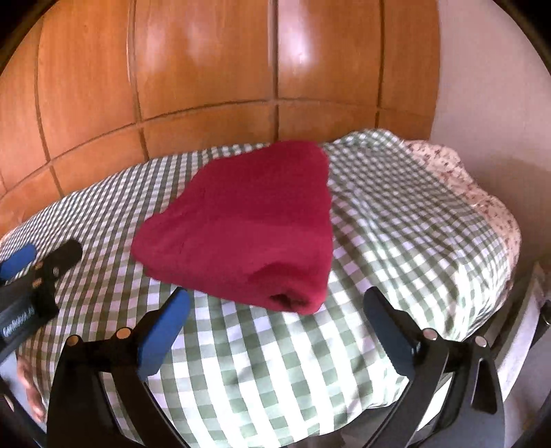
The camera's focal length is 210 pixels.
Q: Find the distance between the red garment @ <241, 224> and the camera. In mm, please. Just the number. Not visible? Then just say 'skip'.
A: 196
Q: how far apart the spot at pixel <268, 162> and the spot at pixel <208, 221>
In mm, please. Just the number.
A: 123
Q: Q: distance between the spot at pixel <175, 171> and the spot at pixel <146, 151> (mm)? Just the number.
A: 167
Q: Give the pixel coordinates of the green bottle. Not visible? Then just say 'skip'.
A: skip
